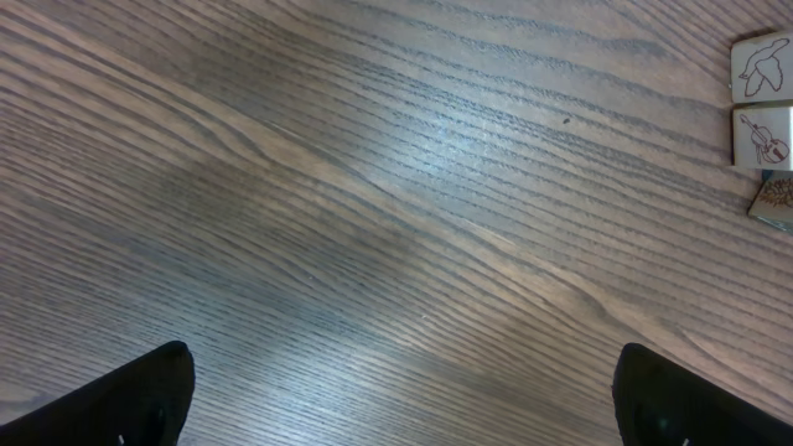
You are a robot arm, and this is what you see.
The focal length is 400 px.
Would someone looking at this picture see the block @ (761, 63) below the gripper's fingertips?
No.
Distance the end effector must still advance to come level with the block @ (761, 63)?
13.1 centimeters.
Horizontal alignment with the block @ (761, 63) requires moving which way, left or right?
Right.
